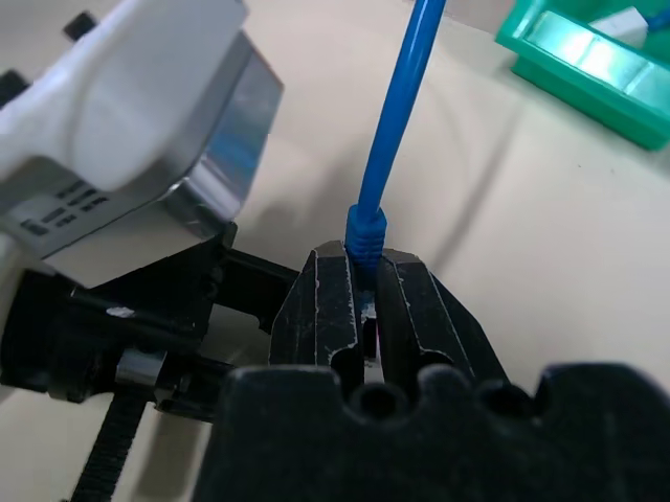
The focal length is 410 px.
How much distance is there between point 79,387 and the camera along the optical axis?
0.086 meters

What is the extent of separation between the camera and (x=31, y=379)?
86mm

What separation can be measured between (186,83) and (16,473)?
0.113 m

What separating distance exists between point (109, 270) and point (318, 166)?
131mm

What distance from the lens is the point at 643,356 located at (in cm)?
16.0

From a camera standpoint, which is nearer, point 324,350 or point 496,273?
point 324,350

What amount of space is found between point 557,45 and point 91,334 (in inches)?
9.54

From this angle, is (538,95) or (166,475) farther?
(538,95)

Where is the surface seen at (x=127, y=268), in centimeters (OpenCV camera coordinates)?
(-3.3, 0.3, 6.7)

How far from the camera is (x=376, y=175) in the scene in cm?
9.3

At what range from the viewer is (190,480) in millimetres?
111

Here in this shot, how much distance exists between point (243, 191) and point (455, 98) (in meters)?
0.206

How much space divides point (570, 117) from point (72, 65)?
0.845 feet

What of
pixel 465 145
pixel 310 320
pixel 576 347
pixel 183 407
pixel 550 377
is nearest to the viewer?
pixel 550 377

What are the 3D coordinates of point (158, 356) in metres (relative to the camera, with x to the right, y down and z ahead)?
(-0.037, 0.023, 0.090)

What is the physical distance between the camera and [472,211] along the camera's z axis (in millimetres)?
189

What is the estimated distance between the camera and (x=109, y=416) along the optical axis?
94mm

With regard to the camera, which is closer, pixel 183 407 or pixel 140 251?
pixel 140 251

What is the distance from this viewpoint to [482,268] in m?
0.174

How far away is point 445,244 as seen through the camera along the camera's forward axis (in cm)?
17.7

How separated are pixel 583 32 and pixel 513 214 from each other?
0.104m

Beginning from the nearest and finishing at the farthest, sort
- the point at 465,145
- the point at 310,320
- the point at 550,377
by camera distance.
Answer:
the point at 550,377 < the point at 310,320 < the point at 465,145

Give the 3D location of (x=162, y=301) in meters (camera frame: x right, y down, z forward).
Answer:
(-0.035, 0.011, 0.087)
